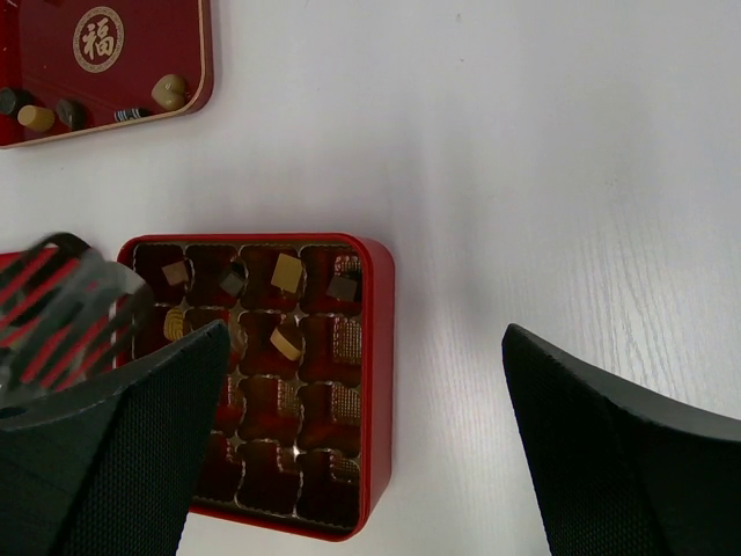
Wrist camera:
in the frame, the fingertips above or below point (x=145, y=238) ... below
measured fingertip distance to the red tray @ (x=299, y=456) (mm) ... 166
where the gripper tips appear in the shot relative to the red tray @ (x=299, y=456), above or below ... above
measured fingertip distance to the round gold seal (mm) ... 397
